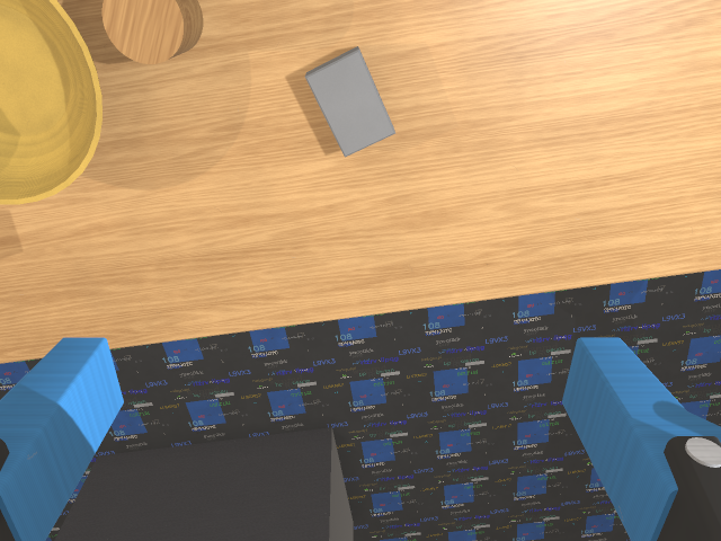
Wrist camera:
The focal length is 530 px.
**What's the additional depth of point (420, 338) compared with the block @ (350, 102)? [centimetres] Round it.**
Depth difference is 110 centimeters.

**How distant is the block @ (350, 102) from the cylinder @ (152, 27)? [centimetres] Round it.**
Close to 11 centimeters.

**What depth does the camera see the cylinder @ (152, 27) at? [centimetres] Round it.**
The cylinder @ (152, 27) sits about 25 centimeters away.

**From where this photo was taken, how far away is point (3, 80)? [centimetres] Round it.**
I'd estimate 30 centimeters.

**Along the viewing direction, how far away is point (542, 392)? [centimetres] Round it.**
I'd say 149 centimeters.

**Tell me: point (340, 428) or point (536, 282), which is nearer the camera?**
Point (536, 282) is closer.

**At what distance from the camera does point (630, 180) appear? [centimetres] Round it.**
Close to 34 centimeters.

